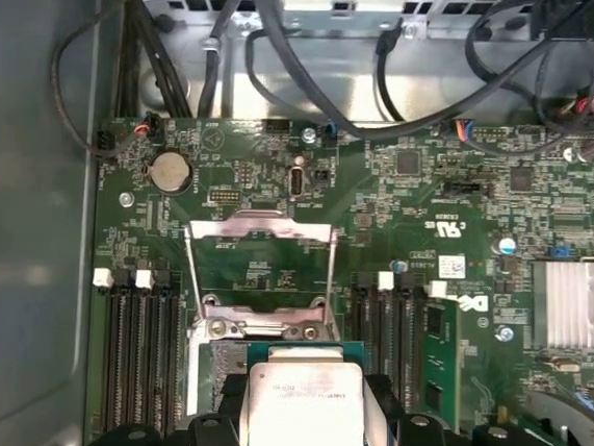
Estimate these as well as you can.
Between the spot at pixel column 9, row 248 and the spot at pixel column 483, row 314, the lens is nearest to the spot at pixel column 9, row 248.
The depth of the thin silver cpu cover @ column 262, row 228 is 21.0 cm.
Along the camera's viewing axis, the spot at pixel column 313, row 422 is 15.1 cm out.
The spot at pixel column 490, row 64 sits 23.7 cm from the camera.
